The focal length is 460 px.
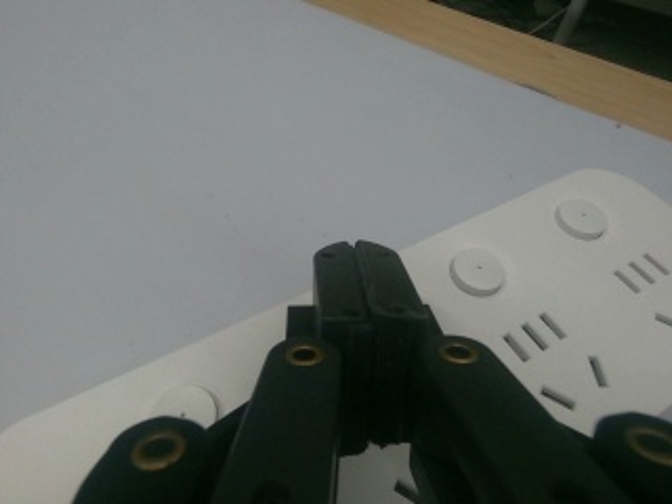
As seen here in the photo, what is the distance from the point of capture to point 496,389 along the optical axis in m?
0.063

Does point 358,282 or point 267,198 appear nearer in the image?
point 358,282

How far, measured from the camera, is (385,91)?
23.0cm

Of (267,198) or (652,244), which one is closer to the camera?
(652,244)

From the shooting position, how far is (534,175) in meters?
0.202

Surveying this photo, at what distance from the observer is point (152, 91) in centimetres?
21.6

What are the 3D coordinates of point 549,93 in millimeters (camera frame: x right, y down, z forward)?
(121, -91, 270)

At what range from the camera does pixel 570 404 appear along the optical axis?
0.355 ft

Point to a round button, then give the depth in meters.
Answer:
(475, 271), 0.126 meters

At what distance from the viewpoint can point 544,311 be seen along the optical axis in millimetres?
123

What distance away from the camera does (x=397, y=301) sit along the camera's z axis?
0.078m

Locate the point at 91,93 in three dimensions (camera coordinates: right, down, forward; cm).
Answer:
(-11.9, -7.7, 21.2)

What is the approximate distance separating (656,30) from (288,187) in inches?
65.74

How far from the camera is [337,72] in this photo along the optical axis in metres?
0.237

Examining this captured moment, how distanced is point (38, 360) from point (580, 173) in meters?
0.184

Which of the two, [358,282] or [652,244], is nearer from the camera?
[358,282]

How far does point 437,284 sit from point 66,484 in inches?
3.83

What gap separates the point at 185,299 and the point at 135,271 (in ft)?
0.072
